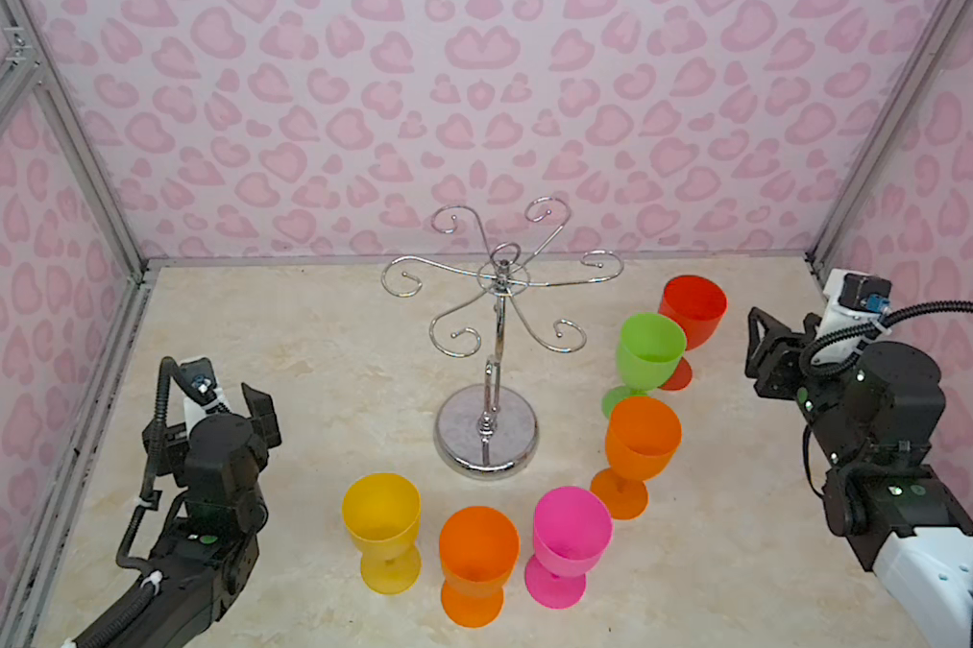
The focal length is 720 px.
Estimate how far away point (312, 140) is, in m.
1.085
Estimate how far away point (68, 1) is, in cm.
91.4
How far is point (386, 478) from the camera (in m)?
0.785
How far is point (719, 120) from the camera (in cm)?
106.8
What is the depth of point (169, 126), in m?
1.060
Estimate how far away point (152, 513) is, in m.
0.685
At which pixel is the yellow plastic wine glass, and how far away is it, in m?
(383, 520), 0.832 m
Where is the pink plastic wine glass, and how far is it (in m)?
(572, 530), 0.784 m
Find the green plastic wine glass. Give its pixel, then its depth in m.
(652, 347), 0.968 m
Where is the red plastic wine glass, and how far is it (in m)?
(698, 302), 0.957 m
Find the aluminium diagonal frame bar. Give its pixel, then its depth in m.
(16, 73), 0.899 m
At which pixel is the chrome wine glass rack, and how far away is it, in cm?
(489, 429), 99.7 cm
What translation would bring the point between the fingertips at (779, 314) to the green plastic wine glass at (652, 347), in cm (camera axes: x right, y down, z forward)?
-8.1, 4.2, 19.0
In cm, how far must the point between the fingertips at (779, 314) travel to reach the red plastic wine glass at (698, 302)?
18.1
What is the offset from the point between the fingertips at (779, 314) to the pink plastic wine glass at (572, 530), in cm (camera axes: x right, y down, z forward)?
-22.3, 23.6, 0.6
